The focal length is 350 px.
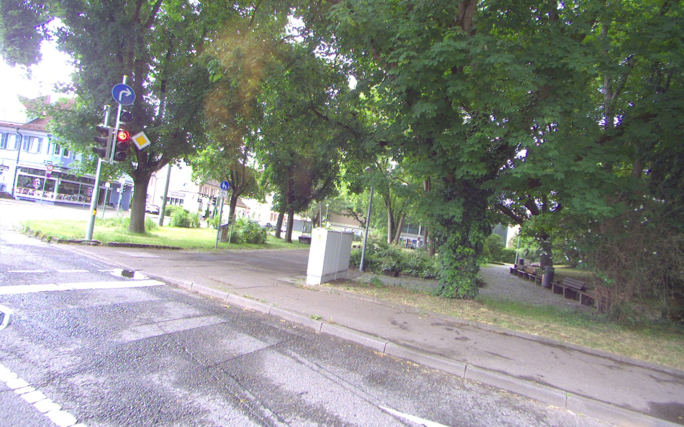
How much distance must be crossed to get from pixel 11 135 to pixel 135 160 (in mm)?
34176

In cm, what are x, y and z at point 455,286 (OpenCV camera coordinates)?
(270, 148, 848)

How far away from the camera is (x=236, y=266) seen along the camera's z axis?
1067 cm

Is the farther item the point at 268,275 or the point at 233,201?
the point at 233,201

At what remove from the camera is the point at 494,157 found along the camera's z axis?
822cm

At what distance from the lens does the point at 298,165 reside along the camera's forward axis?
925 inches

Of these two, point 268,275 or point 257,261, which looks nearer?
point 268,275

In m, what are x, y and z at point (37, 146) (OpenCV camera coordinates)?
(-32.01, -7.75, 36.82)

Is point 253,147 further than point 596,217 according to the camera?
Yes

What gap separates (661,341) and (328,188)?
76.1ft

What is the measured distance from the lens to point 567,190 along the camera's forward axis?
20.3 ft

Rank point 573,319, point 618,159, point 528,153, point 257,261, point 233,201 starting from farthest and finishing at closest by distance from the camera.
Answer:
point 233,201, point 257,261, point 573,319, point 618,159, point 528,153

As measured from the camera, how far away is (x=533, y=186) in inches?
307

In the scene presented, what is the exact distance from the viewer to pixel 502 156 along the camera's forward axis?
8166 millimetres

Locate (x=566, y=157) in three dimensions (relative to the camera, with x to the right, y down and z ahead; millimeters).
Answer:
(4073, -1163, 6419)

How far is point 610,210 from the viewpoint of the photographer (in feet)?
18.1

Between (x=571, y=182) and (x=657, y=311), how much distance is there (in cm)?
614

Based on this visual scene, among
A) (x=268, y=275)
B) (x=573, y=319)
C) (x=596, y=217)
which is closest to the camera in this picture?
(x=596, y=217)

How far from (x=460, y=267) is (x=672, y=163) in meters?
6.55

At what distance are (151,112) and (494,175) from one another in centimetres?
1305

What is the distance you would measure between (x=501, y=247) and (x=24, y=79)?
143 ft

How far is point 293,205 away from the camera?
2686 cm

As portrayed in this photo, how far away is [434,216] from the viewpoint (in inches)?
318
